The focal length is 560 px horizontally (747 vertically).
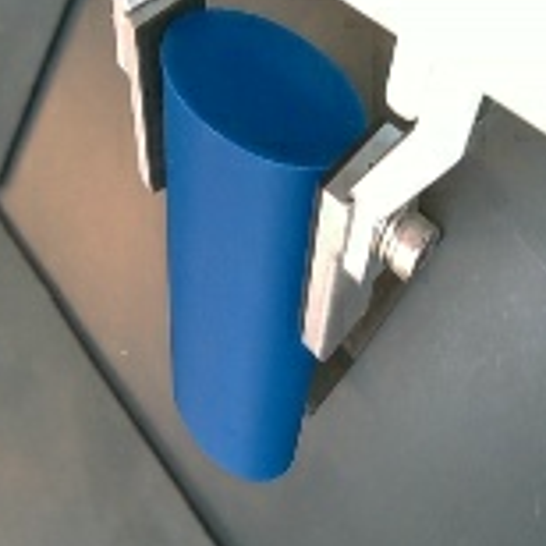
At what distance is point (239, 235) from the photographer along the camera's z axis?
0.411 ft

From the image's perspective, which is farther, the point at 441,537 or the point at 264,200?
the point at 441,537

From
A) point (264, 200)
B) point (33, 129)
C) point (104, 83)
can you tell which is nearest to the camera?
point (264, 200)

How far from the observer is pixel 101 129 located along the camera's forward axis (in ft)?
1.367

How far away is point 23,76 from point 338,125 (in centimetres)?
37.5

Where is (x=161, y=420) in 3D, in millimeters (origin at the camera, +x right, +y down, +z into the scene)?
(-86, 85, 414)

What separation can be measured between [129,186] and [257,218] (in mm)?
309

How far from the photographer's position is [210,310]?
0.458ft

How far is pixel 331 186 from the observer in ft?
0.357

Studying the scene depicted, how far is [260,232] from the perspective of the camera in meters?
0.123

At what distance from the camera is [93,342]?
1.423 ft

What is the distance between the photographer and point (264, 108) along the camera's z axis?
12.5 cm

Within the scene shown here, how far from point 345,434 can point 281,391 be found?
21.8 centimetres

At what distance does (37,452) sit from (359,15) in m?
0.315

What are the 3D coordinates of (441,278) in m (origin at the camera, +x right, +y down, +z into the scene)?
(0.097, 0.003, 0.332)

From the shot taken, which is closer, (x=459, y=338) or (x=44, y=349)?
(x=459, y=338)

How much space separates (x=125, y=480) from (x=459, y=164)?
0.276 meters

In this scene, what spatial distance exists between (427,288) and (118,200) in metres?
0.227

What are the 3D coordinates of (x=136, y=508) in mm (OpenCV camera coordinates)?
(-100, 130, 390)

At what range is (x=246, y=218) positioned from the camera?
0.401 ft

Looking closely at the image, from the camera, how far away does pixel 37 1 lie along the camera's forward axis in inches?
16.04

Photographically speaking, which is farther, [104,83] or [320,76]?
[104,83]

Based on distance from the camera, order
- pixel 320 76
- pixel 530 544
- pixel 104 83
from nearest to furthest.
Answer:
1. pixel 320 76
2. pixel 530 544
3. pixel 104 83
